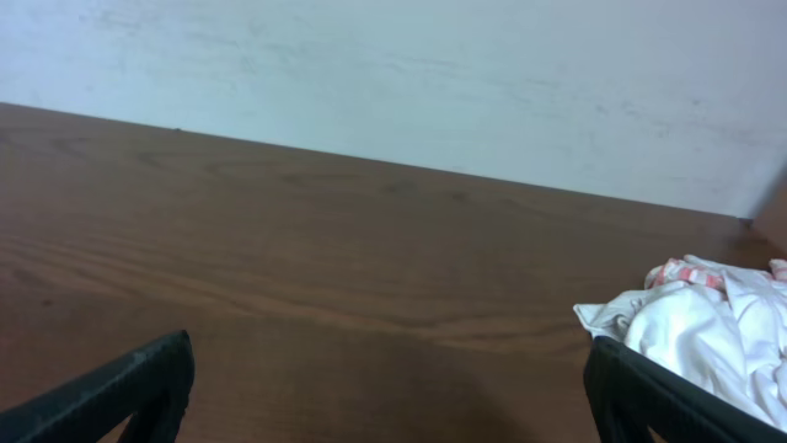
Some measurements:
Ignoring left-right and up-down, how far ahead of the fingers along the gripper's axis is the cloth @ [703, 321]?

0.173 m

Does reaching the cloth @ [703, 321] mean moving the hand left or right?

right

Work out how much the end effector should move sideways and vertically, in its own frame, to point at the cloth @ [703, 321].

0.240 m to the right, 0.126 m down

